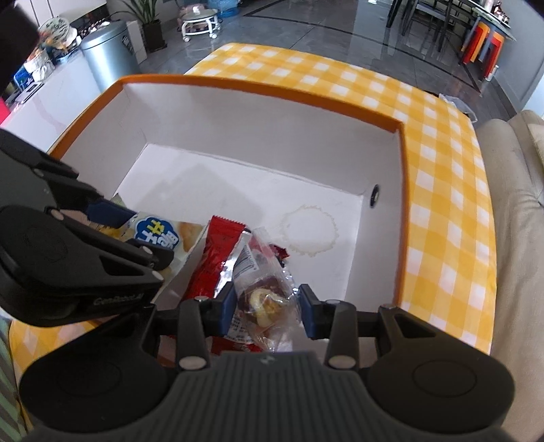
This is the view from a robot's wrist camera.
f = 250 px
> Tell me the distance between the orange-rimmed white box at pixel <272, 90> and pixel <136, 154>.
About 202 mm.
> For this image, is the orange-rimmed white box at pixel <272, 90> less than 100 mm away from the camera? Reply YES or NO.
NO.
> How much farther from the viewer is pixel <403, 69> than the beige potato-snack bag at pixel <159, 235>?
About 1090 mm.
